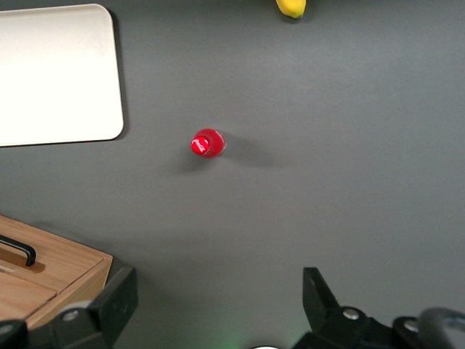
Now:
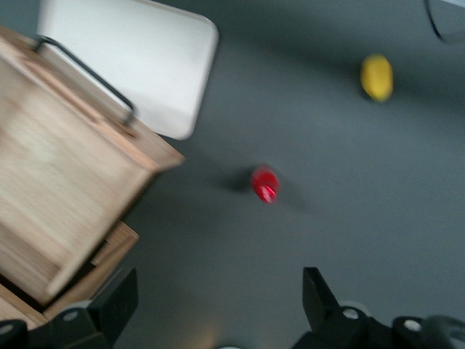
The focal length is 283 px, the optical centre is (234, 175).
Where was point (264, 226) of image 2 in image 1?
[239, 197]
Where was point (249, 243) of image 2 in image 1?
[230, 221]
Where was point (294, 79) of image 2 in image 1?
[207, 31]
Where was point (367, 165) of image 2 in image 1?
[320, 90]
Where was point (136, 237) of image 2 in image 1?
[110, 258]
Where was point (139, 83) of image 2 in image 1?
[56, 96]
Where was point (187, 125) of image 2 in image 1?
[121, 121]
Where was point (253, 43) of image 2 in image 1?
[152, 11]
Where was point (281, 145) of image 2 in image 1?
[221, 104]
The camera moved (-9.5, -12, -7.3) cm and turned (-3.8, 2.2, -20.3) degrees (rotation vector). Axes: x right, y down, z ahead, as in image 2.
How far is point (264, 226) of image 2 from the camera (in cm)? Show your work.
Same point in image 1: (239, 197)
Lens distortion: small
Corrected for the turn = (239, 197) rotated by (3.8, -2.2, 20.3) degrees = (224, 177)
Disparity in y = 177 − 226 = -49 px
Pixels from centre = 177 − 175 = 2 px
Depth = (focal length × move down − pixels from centre × move ahead) ÷ disparity = (283 × (-12) − 2 × (-7.3)) ÷ (-49) = (-3396 − (-14.6)) ÷ (-49) = -3381.4 ÷ (-49) = 69.0 cm
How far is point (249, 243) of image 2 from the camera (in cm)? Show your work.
Same point in image 1: (230, 221)
Lens distortion: small
Corrected for the turn = (230, 221) rotated by (3.8, -2.2, 20.3) degrees = (207, 196)
Disparity in y = 196 − 243 = -47 px
Pixels from centre = 196 − 175 = 21 px
Depth = (focal length × move down − pixels from centre × move ahead) ÷ disparity = (283 × (-12) − 21 × (-7.3)) ÷ (-47) = (-3396 − (-153.3)) ÷ (-47) = -3242.7 ÷ (-47) = 69.0 cm
